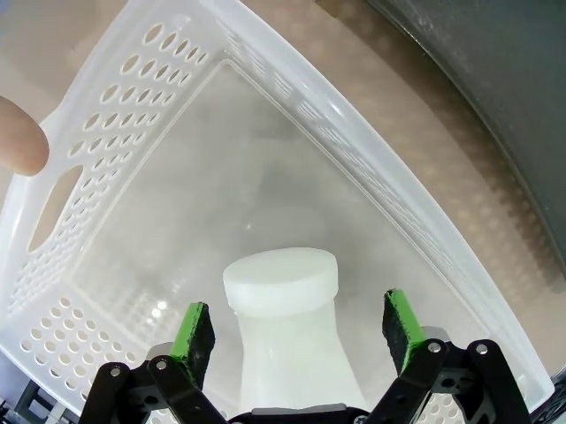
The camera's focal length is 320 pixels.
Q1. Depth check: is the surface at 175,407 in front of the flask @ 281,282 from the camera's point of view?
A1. yes

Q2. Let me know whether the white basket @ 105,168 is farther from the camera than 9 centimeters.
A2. yes

